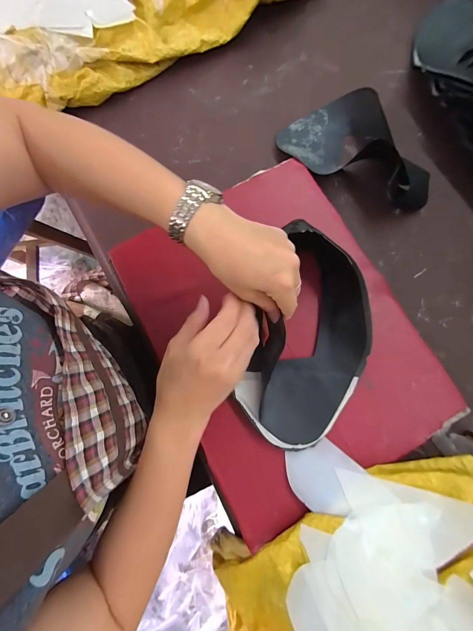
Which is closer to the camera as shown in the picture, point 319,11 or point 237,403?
point 237,403

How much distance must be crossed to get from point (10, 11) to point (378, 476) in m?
0.820

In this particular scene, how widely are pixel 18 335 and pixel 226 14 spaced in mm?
541

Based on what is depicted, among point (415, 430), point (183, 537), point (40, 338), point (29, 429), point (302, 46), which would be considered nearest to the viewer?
point (29, 429)

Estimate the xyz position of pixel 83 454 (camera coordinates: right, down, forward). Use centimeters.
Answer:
(-12.2, 11.1, 22.0)

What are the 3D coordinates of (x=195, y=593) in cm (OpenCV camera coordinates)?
(-13.1, 89.4, 88.7)

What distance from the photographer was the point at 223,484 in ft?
1.049

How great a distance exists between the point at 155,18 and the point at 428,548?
0.759 m

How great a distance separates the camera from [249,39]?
0.445 metres

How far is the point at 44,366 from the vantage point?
228mm

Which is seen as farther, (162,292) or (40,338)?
(162,292)

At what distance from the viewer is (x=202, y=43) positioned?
423mm

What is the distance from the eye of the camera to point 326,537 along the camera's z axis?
28.7 centimetres

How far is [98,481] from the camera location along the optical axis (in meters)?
0.226

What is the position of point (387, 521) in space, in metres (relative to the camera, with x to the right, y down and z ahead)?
(0.154, 0.210, 0.282)

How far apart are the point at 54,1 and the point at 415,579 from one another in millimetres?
873

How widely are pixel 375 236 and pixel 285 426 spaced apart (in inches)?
11.47

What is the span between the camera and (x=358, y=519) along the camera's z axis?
287mm

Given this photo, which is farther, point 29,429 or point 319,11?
point 319,11

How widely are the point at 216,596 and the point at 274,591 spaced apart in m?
0.829

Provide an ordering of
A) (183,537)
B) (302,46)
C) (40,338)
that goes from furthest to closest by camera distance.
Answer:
(183,537), (302,46), (40,338)

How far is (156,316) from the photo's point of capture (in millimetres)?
363

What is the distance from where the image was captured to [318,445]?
1.043 feet
